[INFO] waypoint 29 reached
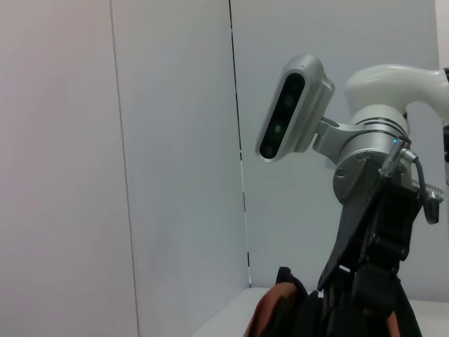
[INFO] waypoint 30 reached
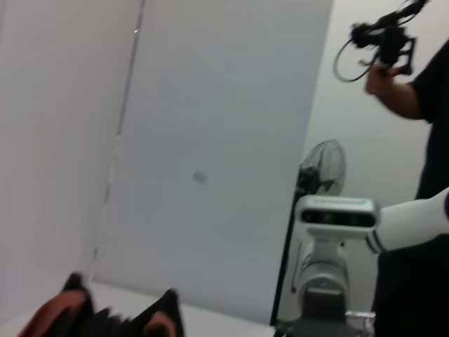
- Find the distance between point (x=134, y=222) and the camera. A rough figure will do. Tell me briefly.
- The camera is 95 centimetres from point (x=134, y=222).
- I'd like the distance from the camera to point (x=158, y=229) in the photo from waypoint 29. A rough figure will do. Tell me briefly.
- Maybe 67 centimetres.
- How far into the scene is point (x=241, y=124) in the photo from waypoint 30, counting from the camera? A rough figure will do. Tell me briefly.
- Close to 91 centimetres.
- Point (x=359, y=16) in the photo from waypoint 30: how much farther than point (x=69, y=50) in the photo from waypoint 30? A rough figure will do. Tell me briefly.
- It's 162 centimetres deeper.
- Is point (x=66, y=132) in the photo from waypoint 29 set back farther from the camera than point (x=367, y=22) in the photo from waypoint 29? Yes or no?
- No.
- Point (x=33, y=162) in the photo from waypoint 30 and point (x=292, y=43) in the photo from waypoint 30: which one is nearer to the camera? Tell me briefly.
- point (x=33, y=162) in the photo from waypoint 30
